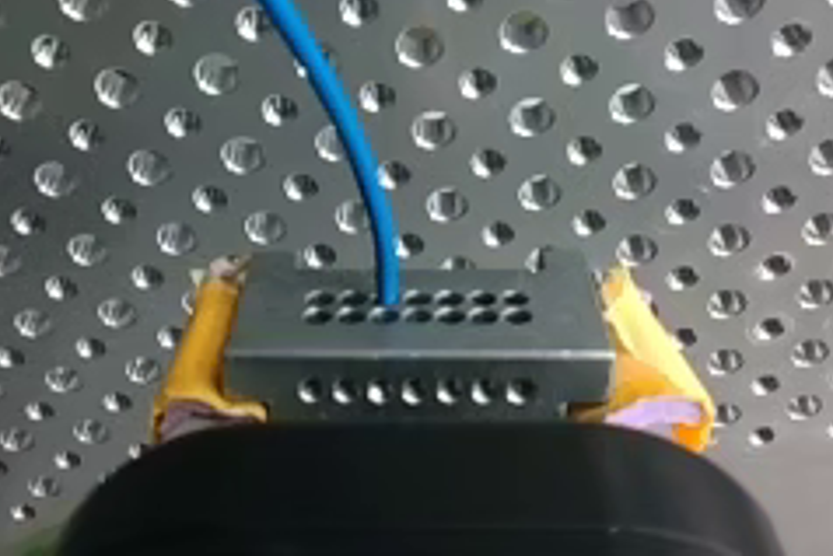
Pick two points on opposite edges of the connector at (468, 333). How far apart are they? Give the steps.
Physical span ≈ 4.0 cm
Endpoints: (232, 336), (606, 332)
Span in the image = √((606 - 232)² + (336 - 332)²) = 374 px
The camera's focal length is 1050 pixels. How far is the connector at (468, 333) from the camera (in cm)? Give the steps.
Depth = focal length × physical span / span in the image = 1050 × 4.0 / 374 = 11.2 cm
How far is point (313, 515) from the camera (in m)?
0.08
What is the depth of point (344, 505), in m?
0.08
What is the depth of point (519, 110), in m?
0.21
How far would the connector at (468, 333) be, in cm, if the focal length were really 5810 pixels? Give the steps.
Depth = focal length × physical span / span in the image = 5810 × 4.0 / 374 = 62.1 cm
